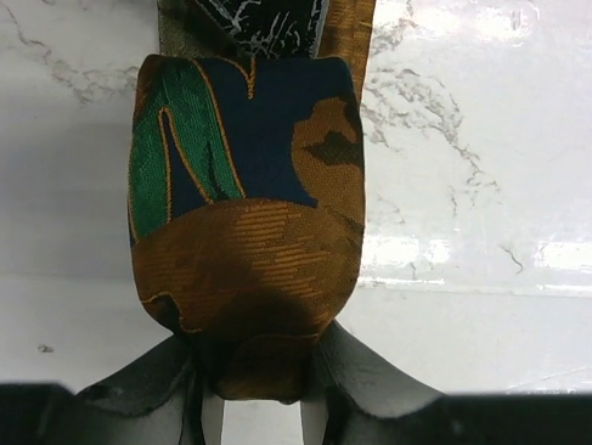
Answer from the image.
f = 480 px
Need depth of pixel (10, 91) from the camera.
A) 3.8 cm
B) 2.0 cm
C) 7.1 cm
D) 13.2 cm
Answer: D)
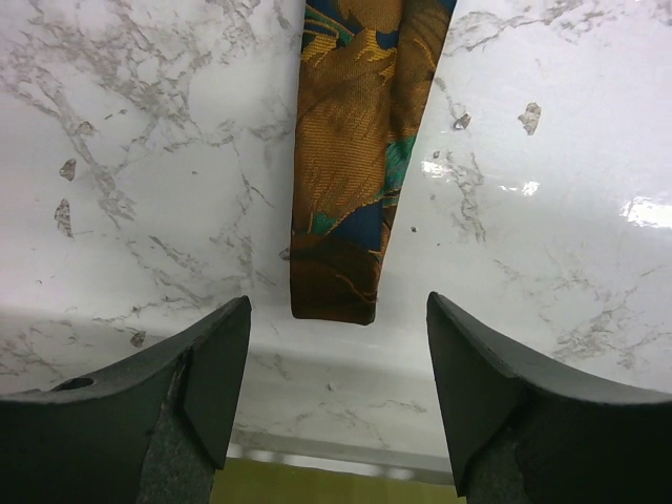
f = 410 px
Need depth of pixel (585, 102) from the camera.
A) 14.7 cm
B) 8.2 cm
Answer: A)
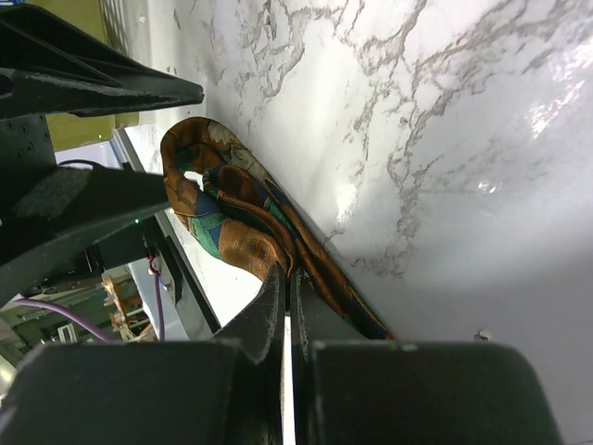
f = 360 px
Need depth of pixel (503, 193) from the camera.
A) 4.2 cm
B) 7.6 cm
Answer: B)
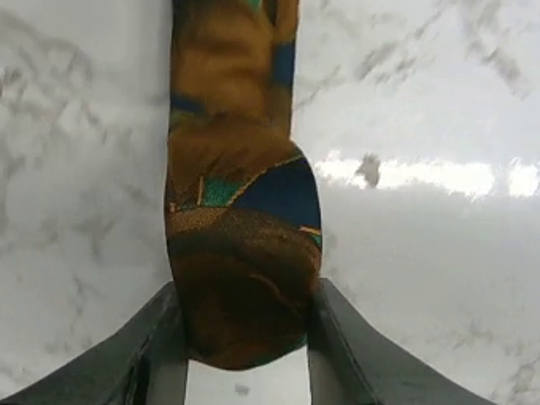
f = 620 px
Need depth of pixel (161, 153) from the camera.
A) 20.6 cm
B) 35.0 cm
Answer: A)
